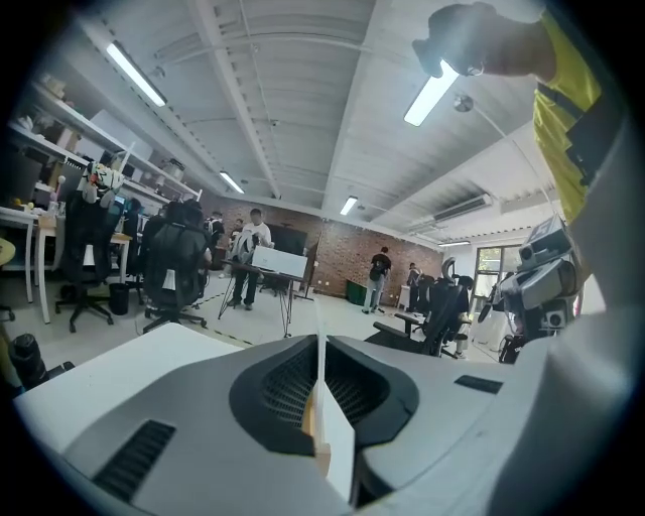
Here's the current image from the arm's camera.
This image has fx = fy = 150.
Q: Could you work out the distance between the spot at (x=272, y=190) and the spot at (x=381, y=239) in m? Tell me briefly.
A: About 3.83 m apart.
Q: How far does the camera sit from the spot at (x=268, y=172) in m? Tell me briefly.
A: 3.27 m from the camera.
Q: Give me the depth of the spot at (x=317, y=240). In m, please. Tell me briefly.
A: Approximately 4.84 m.
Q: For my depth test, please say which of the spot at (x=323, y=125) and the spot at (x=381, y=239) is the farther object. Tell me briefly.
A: Farther: the spot at (x=381, y=239)
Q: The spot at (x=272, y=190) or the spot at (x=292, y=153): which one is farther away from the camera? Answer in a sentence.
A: The spot at (x=272, y=190) sits farther back.
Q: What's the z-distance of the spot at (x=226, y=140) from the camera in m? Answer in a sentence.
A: It's about 2.31 m away.
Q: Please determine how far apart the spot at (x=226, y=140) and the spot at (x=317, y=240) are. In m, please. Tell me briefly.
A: Best guess: 3.57 m.
